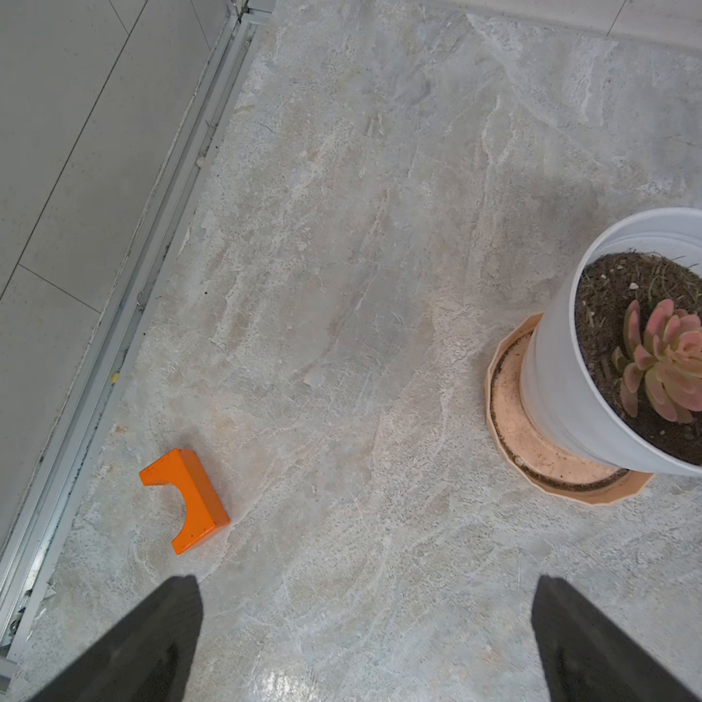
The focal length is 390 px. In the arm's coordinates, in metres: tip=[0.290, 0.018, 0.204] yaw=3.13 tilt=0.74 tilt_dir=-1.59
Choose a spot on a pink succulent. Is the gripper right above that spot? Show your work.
Pink succulent: at (673, 361)
Spot straight below the gripper: (366, 520)
Error right in the image ~ 0.163 m
Error up in the image ~ 0.081 m
Image right, in the arm's axes = (cos(yaw), sin(yaw)) = (cos(3.13), sin(3.13)) = (-1.000, 0.012)
Image up, in the arm's axes = (-sin(yaw), cos(yaw)) = (-0.012, -1.000)
Move = error right * image right + error up * image up = 0.163 * (-1.000, 0.012) + 0.081 * (-0.012, -1.000) = (-0.164, -0.079) m
Target = tip + move = (0.290, 0.018) + (-0.164, -0.079) = (0.126, -0.061) m
Length of the move = sqrt((-0.164)**2 + (-0.079)**2) = 0.182 m
Lined up (within 0.02 m)? 0.182 >= 0.02, so no
